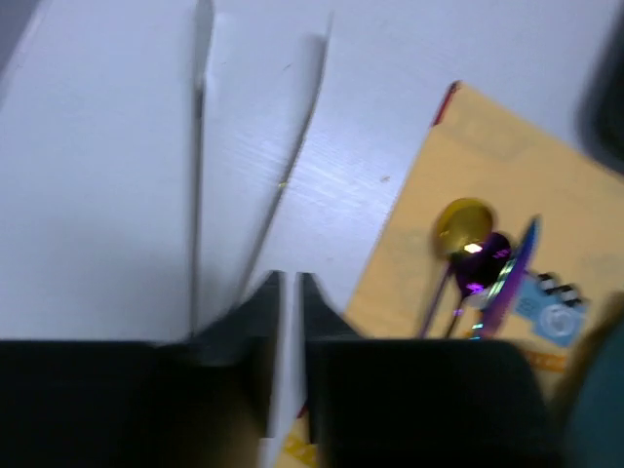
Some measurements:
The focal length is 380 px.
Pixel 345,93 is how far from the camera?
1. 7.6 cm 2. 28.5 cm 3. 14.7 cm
2
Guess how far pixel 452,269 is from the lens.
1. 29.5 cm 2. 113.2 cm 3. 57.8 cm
1
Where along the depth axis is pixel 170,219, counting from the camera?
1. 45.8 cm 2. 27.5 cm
2
